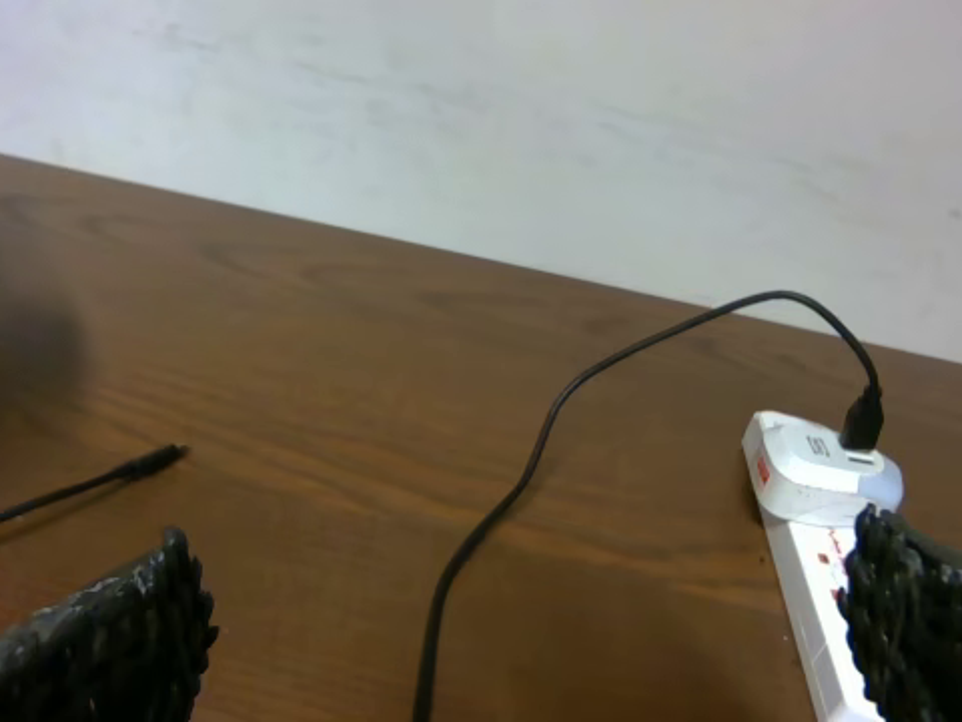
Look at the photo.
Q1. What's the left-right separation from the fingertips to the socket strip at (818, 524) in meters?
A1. For the socket strip at (818, 524): 0.156 m to the right.

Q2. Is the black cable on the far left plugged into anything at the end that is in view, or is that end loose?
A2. The visible end of that cable is loose and not plugged into anything.

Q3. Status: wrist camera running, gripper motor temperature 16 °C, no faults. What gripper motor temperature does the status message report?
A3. The reported gripper motor temperature is 16 °C.

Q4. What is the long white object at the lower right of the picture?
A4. It is a white power strip.

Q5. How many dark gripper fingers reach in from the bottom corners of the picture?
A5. Two fingers

